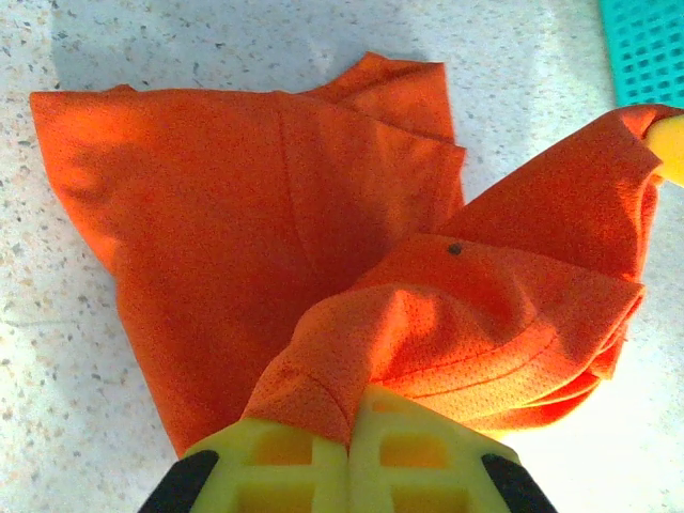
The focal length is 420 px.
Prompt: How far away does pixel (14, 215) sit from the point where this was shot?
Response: 18.0 centimetres

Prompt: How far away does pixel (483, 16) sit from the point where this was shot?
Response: 30.4 centimetres

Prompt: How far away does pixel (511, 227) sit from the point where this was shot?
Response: 14.1 centimetres

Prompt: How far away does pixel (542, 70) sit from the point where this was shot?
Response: 33.6 centimetres

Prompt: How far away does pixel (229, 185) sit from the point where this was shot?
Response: 21.1 centimetres

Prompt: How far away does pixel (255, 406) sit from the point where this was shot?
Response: 7.5 centimetres

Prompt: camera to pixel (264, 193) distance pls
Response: 22.0 centimetres

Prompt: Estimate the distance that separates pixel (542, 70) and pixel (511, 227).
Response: 26.4 centimetres

